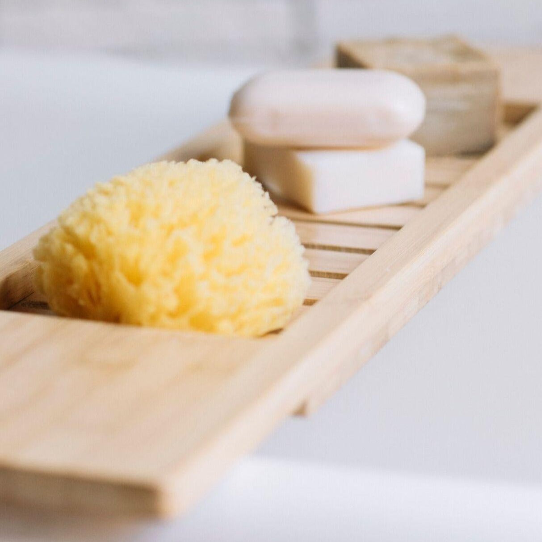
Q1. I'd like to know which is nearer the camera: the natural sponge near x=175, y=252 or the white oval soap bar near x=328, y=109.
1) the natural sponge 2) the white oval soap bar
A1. 1

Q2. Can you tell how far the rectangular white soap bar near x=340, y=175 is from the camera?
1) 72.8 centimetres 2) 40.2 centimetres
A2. 1

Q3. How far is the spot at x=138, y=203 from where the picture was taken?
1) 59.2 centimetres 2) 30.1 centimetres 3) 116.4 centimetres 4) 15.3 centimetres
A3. 1

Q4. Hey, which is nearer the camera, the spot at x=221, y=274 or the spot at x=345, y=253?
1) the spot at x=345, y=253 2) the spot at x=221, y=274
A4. 2

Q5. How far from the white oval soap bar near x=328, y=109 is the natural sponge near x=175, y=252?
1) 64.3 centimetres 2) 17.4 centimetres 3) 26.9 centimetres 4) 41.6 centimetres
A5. 2

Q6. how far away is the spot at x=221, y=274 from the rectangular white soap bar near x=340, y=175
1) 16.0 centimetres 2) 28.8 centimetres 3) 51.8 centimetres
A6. 1

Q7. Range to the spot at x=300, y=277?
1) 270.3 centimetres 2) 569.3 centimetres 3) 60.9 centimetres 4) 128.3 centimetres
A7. 3

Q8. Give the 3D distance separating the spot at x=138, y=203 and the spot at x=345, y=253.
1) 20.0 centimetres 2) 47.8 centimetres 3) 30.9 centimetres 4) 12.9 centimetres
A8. 4

